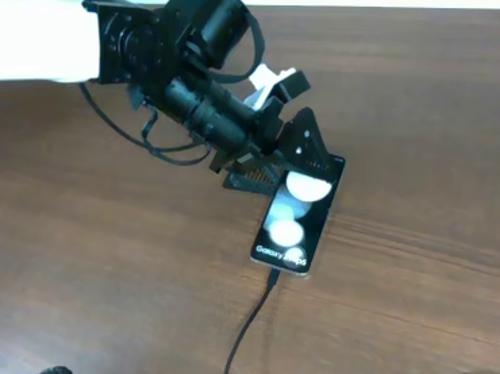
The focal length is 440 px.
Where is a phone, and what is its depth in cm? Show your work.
Pixel: (299, 208)
Opposite edges: (272, 200), (326, 218)
Apparent size = sqrt((326 - 272)^2 + (218 - 200)^2) = 57 px
True size ≈ 7.2 cm
Distance from the camera = focal length * true size / apparent size = 440 * 7.2 / 57 = 55.6 cm
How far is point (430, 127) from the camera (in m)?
0.560
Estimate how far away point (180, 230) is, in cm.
56.7
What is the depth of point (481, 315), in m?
0.435
